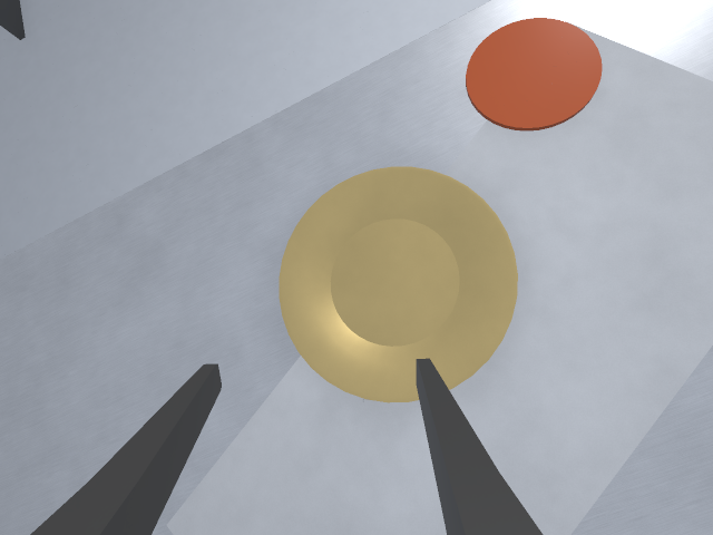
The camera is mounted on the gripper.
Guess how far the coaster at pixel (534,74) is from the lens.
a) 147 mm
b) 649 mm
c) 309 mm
c

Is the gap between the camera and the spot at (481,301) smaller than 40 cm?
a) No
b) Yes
b

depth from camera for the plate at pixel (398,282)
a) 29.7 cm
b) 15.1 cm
a

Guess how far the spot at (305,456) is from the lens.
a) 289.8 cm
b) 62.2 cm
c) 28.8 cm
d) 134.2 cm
c

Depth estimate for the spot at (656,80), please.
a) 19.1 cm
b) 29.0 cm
b

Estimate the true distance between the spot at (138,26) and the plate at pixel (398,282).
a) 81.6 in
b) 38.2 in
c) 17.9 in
a

